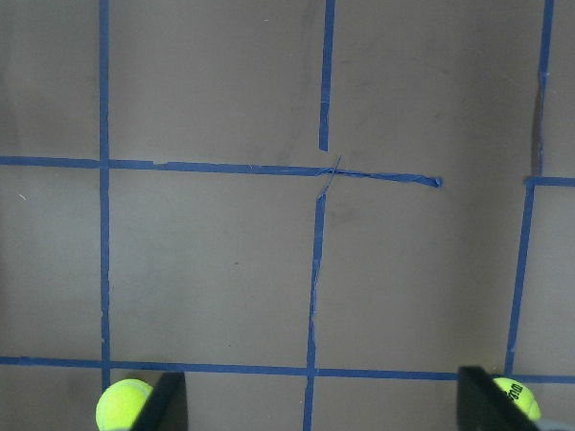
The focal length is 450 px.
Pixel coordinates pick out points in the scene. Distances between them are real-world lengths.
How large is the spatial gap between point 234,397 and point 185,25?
432 mm

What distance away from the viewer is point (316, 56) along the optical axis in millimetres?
486

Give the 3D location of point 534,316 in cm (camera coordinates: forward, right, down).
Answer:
(52.8, 29.3, 12.0)

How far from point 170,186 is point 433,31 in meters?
0.336

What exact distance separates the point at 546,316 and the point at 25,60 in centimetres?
66.2

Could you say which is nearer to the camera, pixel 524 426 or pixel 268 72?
pixel 524 426

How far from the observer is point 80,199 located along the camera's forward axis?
50.2 cm

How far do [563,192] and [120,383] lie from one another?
1.806 ft

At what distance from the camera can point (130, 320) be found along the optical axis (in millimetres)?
521

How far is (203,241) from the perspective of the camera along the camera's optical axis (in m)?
0.510

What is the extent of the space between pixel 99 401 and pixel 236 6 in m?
0.460

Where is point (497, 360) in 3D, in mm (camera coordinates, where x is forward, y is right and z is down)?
(534, 253, 175)

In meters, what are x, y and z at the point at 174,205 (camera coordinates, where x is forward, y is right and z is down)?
(0.504, -0.128, -0.011)

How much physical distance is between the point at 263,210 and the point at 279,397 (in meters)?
0.229

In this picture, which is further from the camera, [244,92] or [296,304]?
[296,304]

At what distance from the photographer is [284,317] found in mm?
523

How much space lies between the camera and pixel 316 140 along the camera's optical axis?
0.498 m

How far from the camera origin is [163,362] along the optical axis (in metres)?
0.528

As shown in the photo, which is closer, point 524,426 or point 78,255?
point 524,426

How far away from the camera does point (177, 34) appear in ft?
1.578

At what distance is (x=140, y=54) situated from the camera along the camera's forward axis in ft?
1.585
